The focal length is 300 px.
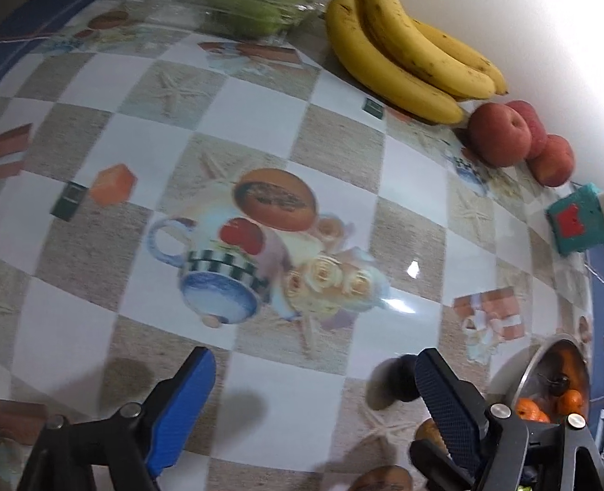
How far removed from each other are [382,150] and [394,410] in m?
0.189

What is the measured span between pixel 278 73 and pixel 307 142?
0.256 ft

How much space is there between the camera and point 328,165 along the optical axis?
0.200 m

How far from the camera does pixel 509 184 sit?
0.278m

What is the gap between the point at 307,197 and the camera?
7.35 inches

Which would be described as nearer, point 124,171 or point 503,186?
point 124,171

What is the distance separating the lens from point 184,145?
0.571 feet

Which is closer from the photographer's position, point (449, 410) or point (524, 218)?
point (449, 410)

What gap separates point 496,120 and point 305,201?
0.736ft

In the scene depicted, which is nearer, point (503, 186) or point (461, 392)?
point (461, 392)

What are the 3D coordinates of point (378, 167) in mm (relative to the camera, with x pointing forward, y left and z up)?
(213, -58, 60)

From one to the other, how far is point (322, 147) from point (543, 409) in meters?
0.346

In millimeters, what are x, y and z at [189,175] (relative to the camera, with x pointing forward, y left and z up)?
(169, 69, 44)

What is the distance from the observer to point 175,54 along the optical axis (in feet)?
0.645

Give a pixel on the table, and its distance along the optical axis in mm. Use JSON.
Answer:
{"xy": [261, 123], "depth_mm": 195}

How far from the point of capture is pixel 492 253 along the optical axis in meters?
0.227

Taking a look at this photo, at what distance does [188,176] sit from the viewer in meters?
0.168

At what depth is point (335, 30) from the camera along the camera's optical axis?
0.699ft
